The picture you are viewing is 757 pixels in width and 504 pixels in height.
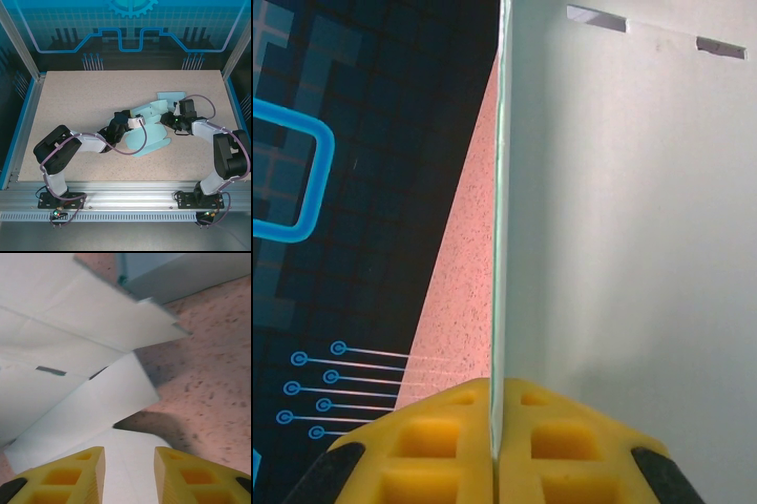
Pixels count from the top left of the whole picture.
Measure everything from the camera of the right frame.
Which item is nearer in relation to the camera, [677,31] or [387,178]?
[677,31]

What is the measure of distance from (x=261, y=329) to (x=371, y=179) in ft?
0.658

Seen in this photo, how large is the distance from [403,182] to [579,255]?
1.256ft

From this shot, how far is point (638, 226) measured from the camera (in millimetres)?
113

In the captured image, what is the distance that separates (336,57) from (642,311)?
41.8 cm

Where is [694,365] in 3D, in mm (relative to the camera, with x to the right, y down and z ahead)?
(51, 31, 112)

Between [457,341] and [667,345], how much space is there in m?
0.299

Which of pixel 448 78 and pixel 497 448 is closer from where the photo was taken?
pixel 497 448

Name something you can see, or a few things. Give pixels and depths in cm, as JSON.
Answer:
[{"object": "upright panel", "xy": [650, 210], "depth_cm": 11.5}]

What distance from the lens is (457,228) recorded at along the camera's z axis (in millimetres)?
454

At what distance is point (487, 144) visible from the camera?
0.431 m

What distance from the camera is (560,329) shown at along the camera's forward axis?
104 millimetres

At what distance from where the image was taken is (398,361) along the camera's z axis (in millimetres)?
503

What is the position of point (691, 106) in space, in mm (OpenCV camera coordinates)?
(56, -44, 123)

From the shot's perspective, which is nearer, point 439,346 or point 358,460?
point 358,460

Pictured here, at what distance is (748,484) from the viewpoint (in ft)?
0.368

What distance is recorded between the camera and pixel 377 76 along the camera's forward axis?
0.423 m

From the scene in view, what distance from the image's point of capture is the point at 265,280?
42.3 centimetres
